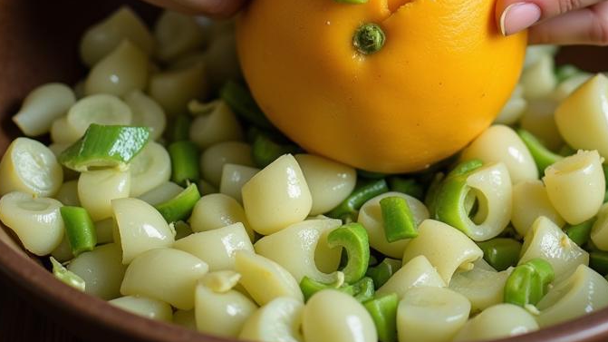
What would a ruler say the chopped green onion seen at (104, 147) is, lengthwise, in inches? 1.2 inches.
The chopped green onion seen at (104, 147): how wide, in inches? 0.6 inches.
